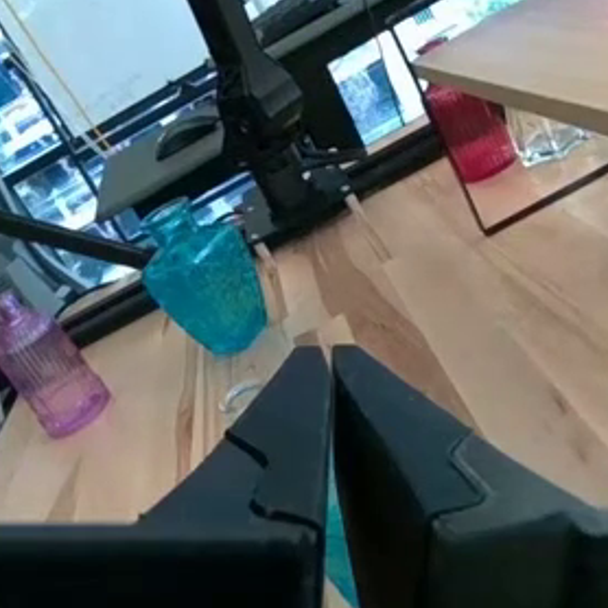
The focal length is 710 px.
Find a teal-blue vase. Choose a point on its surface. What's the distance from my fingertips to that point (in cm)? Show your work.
Where the fingertips would meet: pixel (330, 373), depth ≈ 10.9 cm
Teal-blue vase: pixel (200, 272), depth ≈ 55.6 cm
Ahead = object depth - fingertip depth = 55.6 - 10.9 = 44.7 cm
Right of the fingertips ≈ -5.9 cm
Down from the fingertips ≈ -0.3 cm
Straight-line distance = sqrt(ahead^2 + right^2 + down^2) = sqrt(44.7^2 + (-5.9)^2 + (-0.3)^2) = 45.1 cm
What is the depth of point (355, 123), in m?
1.155
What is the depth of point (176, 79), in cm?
335.6
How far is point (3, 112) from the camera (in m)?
3.405
